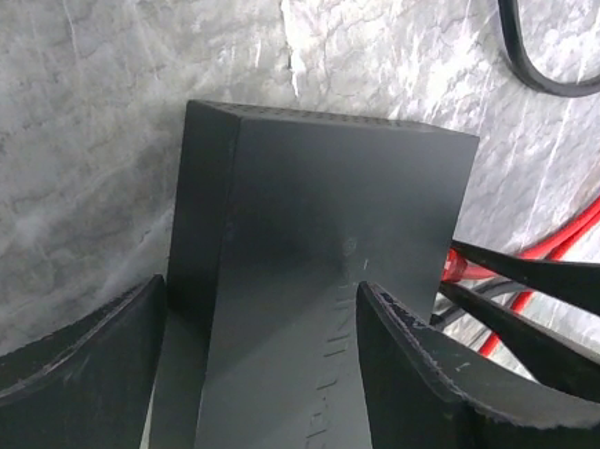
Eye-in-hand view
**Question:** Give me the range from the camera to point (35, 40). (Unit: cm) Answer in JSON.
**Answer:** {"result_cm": 11.1}

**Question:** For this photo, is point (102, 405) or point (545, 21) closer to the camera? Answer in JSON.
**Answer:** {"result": "point (102, 405)"}

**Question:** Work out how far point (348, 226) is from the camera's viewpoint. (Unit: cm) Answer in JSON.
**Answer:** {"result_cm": 15.7}

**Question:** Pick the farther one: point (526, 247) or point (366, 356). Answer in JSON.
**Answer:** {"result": "point (526, 247)"}

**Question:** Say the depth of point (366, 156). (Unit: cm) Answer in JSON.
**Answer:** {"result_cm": 15.4}

